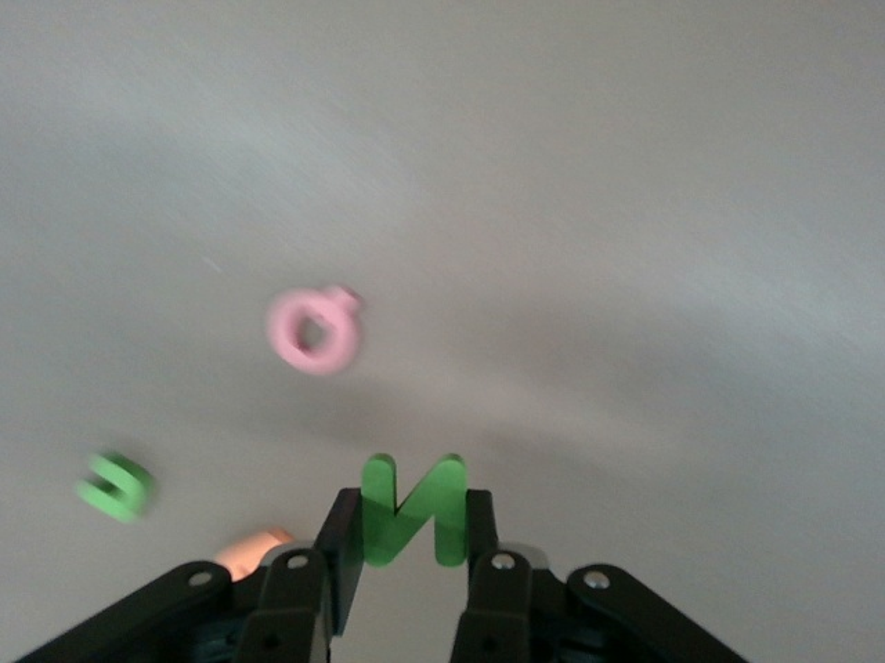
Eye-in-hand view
Looking through the camera, the orange letter located at (250, 547) is about 9.4 inches away.
Seen from the camera, the pink letter located at (314, 328) lies at a depth of 9.0 inches.
The physical width of the pink letter located at (314, 328) comes out to 1.5 inches.
